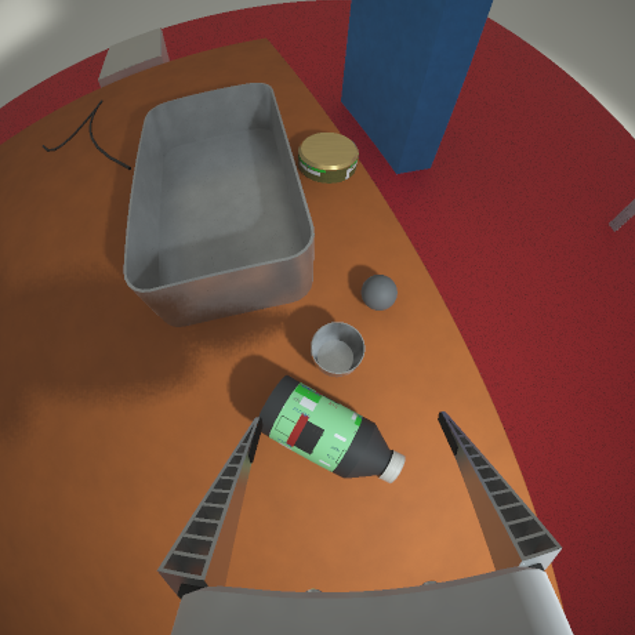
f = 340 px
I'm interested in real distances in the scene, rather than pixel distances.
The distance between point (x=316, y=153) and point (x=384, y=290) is 8.8in.
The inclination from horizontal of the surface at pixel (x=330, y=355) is 0°.
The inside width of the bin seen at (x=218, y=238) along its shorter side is 7.2in.
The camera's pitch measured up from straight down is 22°.
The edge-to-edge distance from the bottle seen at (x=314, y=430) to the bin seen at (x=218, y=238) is 3.4in.
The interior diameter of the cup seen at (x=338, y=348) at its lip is 1.9in.
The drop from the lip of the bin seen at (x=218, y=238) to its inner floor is 3.5in.
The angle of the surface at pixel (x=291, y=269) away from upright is 0°.
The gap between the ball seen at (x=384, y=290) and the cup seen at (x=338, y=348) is 1.6in.
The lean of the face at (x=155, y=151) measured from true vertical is 1°.
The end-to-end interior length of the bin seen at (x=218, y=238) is 12.7in.
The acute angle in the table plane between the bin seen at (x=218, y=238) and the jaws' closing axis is 77°.
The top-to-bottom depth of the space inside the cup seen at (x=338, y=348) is 1.4in.
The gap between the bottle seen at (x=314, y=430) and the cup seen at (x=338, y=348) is 0.8in.
